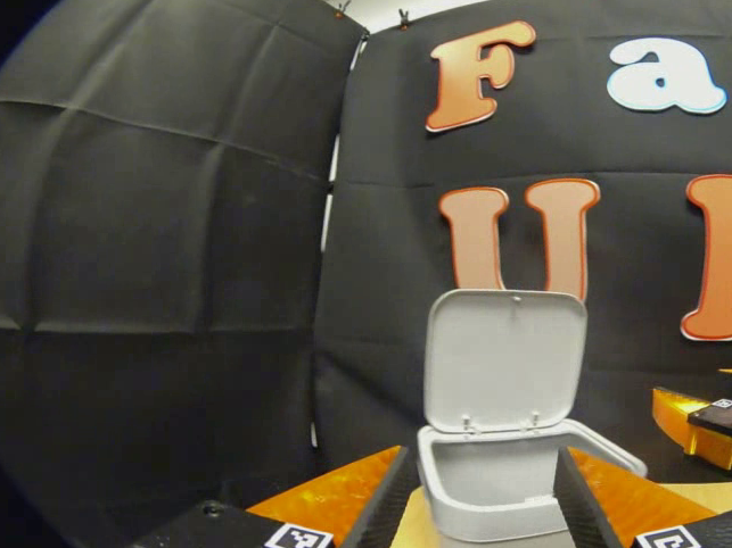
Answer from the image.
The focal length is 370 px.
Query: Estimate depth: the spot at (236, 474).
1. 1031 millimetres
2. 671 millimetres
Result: 2.
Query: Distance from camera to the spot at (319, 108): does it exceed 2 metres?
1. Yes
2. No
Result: 2.
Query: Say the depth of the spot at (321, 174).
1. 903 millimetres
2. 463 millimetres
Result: 1.
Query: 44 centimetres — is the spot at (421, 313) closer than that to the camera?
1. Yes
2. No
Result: 2.
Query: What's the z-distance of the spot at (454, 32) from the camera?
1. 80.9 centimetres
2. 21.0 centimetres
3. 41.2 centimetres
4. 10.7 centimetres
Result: 1.
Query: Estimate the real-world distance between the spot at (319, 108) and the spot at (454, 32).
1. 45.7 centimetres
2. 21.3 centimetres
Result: 1.
